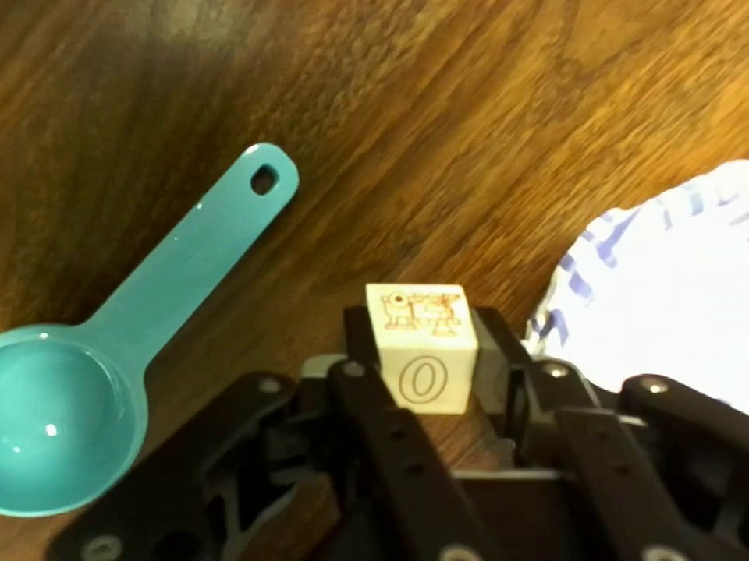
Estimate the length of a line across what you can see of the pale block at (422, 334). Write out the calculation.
Physical size ≈ 3.7 cm
Edges: (422, 284), (422, 413)
Apparent size = 413 − 284 = 129 px
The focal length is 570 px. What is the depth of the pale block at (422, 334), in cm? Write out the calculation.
Depth = focal length × physical size / apparent size = 570 × 3.7 / 129 = 16.3 cm
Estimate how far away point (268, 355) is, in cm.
22.0
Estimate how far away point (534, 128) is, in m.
0.207
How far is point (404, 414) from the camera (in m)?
0.102
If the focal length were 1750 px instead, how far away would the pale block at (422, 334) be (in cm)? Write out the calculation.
Depth = focal length × physical size / apparent size = 1750 × 3.7 / 129 = 50.2 cm
